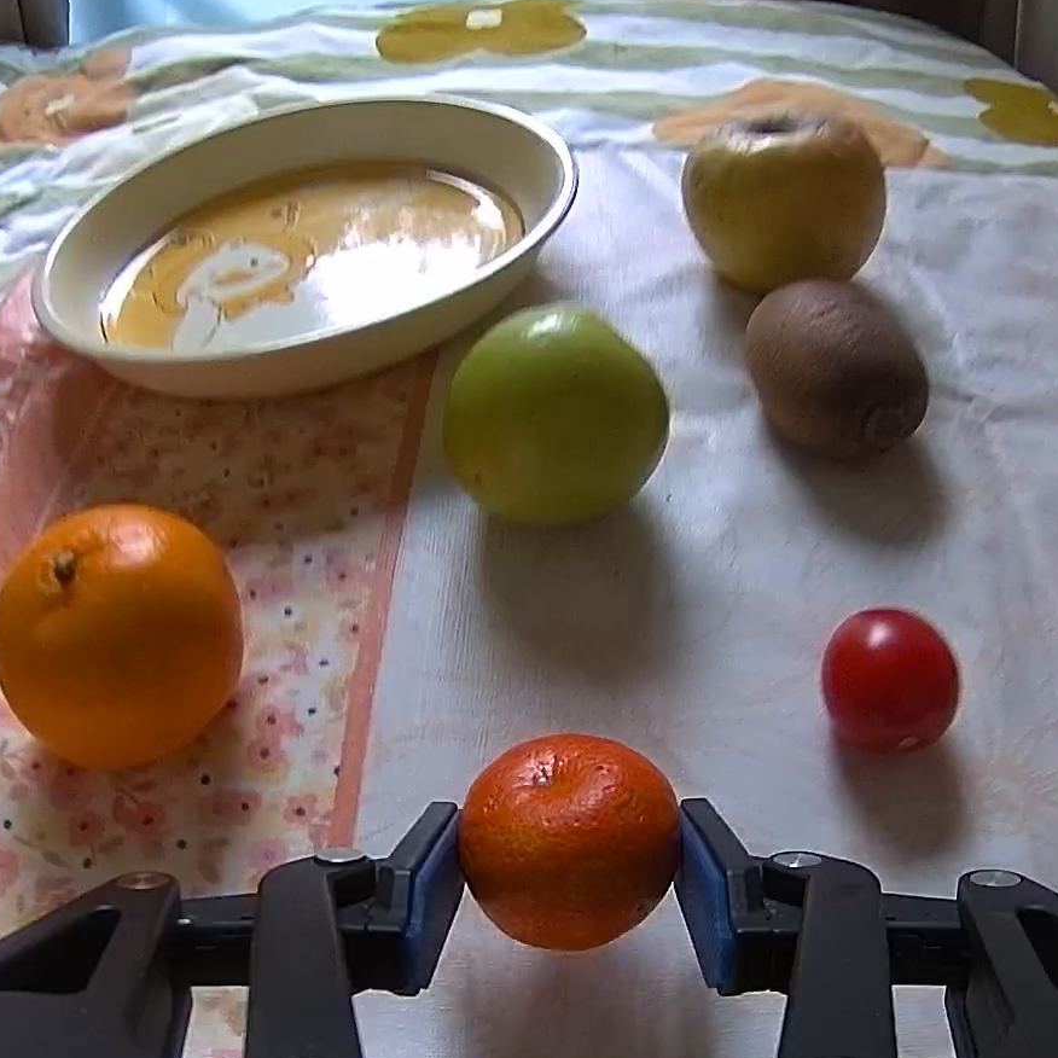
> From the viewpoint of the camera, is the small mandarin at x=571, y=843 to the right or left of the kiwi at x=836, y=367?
Left
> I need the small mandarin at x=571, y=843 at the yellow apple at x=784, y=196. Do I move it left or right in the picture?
Right
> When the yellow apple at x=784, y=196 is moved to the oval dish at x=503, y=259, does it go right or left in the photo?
Left
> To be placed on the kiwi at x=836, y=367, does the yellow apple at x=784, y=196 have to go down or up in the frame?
Down
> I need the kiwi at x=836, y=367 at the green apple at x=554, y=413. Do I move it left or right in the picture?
Left
